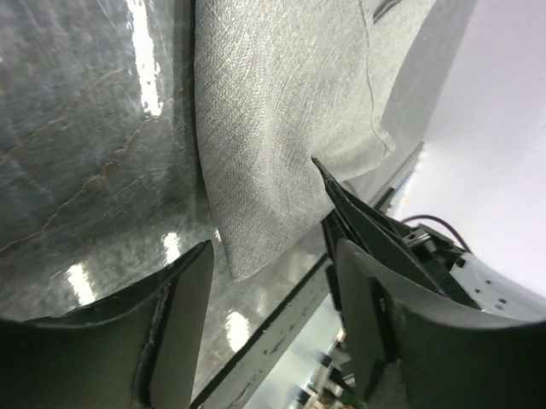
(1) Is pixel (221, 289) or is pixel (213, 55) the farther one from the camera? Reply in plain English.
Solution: Pixel (221, 289) is more distant.
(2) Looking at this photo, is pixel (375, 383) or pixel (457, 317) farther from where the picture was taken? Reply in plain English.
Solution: Looks like pixel (375, 383).
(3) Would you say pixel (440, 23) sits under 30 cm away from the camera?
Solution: No.
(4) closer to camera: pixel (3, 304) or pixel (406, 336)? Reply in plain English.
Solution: Pixel (406, 336).
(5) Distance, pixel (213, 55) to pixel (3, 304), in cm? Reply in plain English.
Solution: Just about 10.5 cm.
